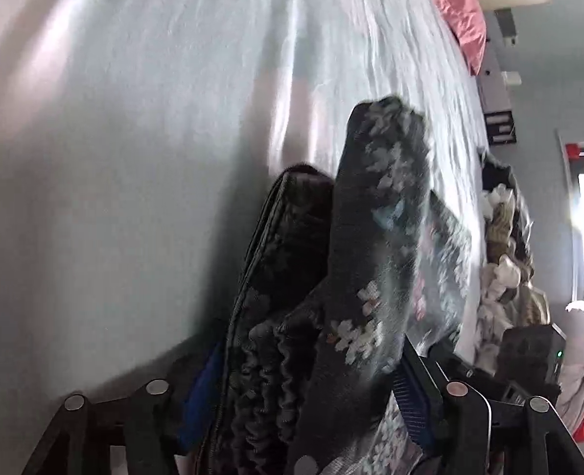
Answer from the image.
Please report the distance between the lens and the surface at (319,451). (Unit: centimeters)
7.7 centimeters

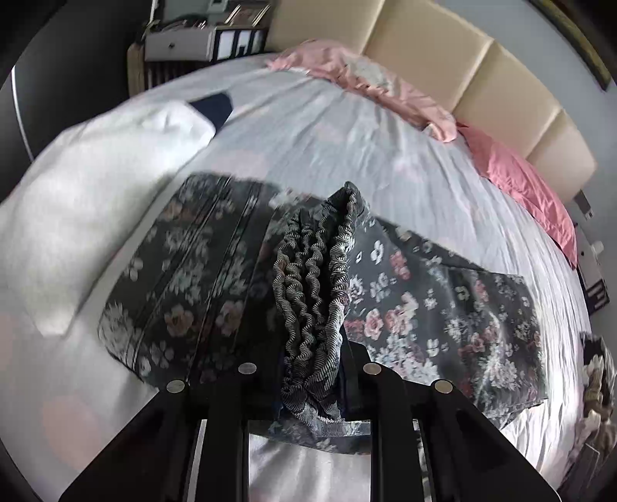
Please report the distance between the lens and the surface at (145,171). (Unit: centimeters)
18.5 centimeters

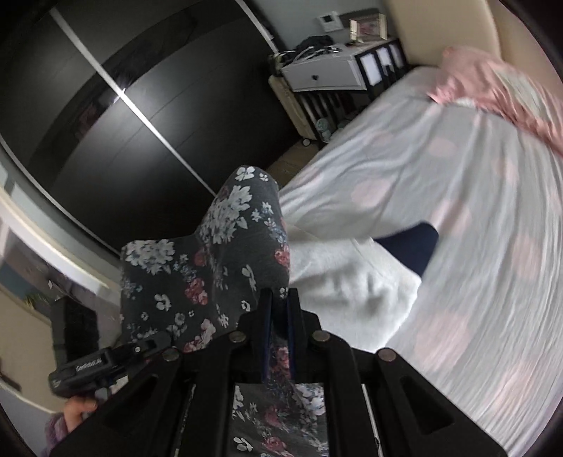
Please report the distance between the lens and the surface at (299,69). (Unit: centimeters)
77.2 centimeters

